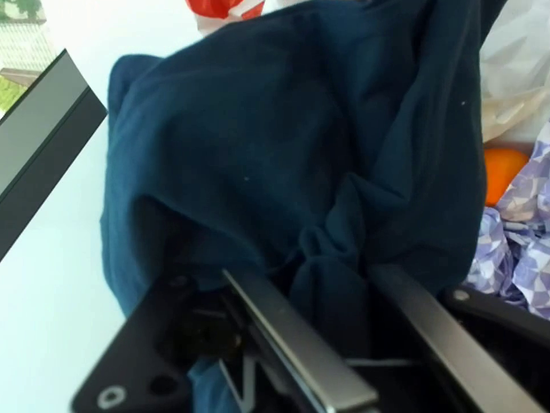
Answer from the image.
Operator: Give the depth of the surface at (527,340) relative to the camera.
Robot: 11 centimeters
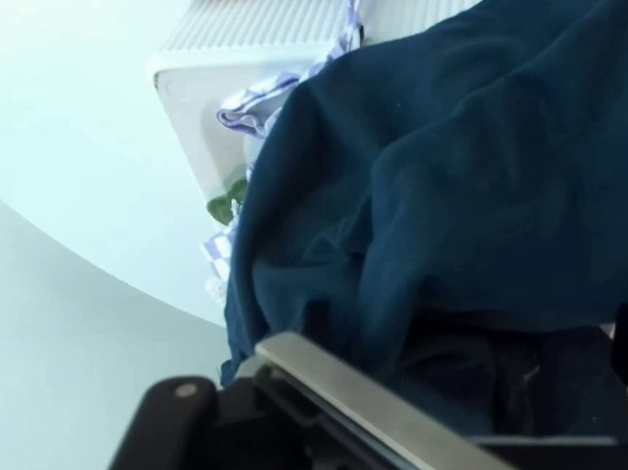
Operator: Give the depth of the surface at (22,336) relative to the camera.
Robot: 116 centimeters
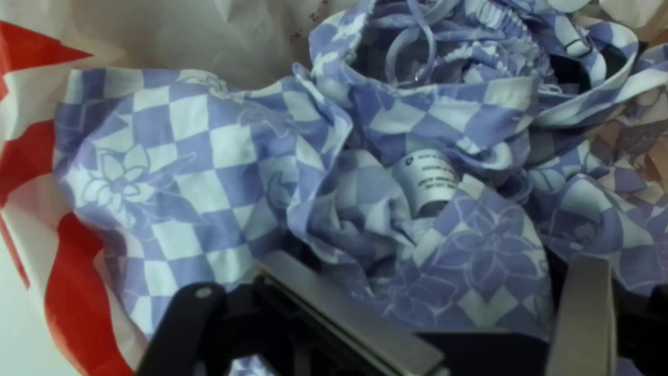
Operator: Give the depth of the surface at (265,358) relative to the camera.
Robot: 11 centimeters
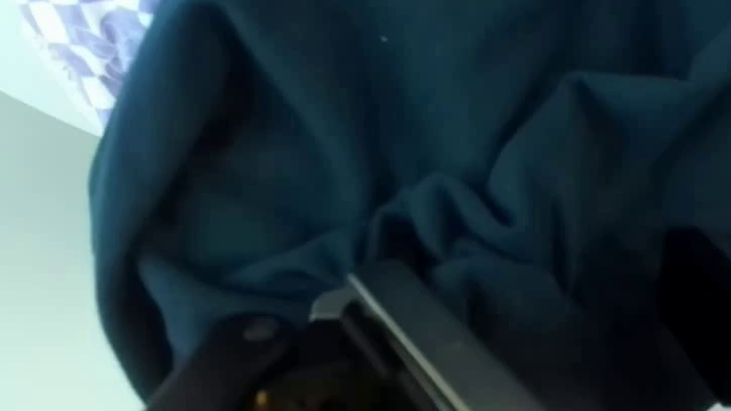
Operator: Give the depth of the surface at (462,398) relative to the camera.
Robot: 9 centimeters
